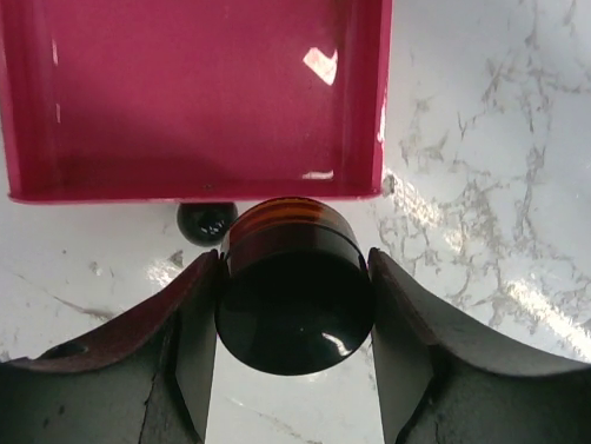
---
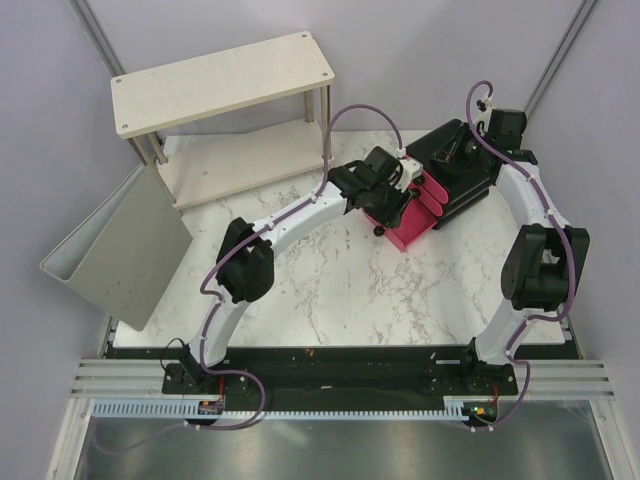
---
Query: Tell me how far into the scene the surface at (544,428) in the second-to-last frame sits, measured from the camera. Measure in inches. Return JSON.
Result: {"result_in": 1.9}
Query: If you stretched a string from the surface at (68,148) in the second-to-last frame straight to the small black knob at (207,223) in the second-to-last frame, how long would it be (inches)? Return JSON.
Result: {"result_in": 3.3}
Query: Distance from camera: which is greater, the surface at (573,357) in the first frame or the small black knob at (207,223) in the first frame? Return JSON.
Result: {"result": "surface at (573,357) in the first frame"}
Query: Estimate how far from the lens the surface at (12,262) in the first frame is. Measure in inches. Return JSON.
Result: {"result_in": 9.7}
